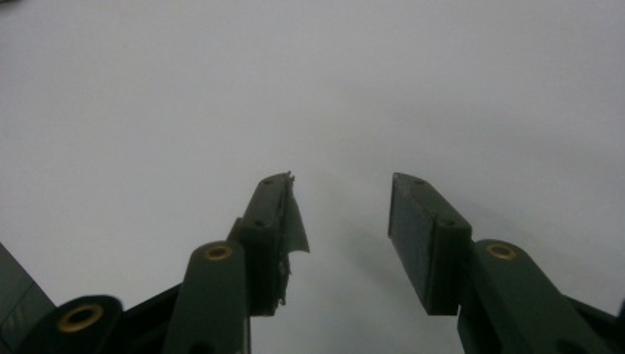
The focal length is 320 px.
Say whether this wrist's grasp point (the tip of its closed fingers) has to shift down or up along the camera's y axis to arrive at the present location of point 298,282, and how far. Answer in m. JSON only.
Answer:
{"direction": "down", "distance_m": 0.038}

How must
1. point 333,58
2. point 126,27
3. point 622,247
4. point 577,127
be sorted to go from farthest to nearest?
point 126,27
point 333,58
point 577,127
point 622,247

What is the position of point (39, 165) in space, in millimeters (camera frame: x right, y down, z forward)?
(-158, -6, 185)

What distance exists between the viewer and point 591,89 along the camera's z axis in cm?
15.2

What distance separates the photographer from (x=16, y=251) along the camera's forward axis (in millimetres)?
162

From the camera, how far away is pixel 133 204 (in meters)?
0.164

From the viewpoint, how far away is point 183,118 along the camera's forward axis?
18.2cm

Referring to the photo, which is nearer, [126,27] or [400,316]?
[400,316]

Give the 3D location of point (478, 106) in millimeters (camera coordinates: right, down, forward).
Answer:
(82, -34, 157)

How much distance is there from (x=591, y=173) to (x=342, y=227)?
10.9 cm

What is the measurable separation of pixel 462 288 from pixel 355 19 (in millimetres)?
172

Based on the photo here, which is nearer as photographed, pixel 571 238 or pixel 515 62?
pixel 571 238

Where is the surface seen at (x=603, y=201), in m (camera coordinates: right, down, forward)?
(0.120, 0.010, 0.131)

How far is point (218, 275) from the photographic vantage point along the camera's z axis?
0.203ft

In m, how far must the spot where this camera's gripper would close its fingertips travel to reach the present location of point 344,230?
0.034

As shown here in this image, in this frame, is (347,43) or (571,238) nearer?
(571,238)

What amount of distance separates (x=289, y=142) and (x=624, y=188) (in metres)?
0.146

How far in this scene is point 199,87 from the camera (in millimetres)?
189

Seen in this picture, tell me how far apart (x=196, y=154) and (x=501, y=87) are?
160 millimetres

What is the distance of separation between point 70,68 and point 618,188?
31.4 cm

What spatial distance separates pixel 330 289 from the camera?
13.2 cm

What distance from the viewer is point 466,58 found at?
17.0cm

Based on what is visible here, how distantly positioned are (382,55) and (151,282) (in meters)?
0.165

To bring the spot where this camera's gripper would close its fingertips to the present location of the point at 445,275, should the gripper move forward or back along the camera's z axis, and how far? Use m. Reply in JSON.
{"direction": "back", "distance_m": 0.040}

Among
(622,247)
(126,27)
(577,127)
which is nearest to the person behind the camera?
(622,247)

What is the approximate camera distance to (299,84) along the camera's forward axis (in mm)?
178

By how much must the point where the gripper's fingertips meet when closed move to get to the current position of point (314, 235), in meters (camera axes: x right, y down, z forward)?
(-0.008, 0.019, 0.030)
